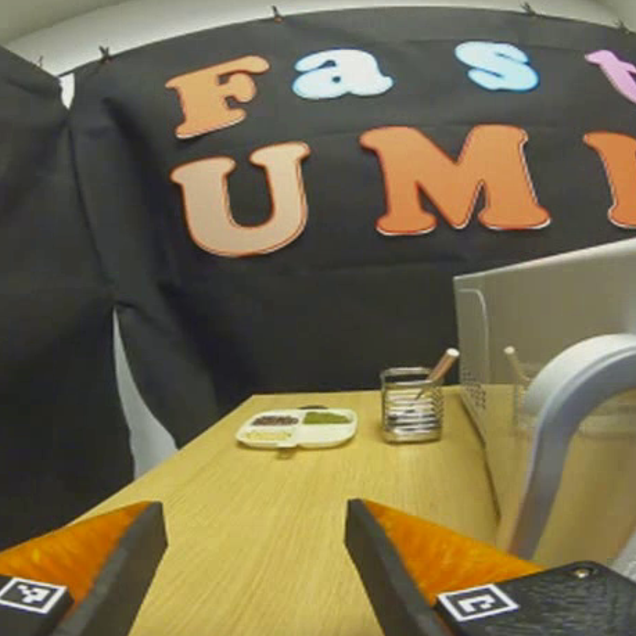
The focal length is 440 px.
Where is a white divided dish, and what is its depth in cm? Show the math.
Pixel: (261, 435)
Opposite edges: (240, 428), (356, 428)
Apparent span = 356 − 240 = 116 px
True span ≈ 17.8 cm
Distance = focal length × true span ÷ apparent span = 440 × 17.8 ÷ 116 = 67.5 cm
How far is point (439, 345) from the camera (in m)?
0.959
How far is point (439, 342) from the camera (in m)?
0.958
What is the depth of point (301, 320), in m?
1.029
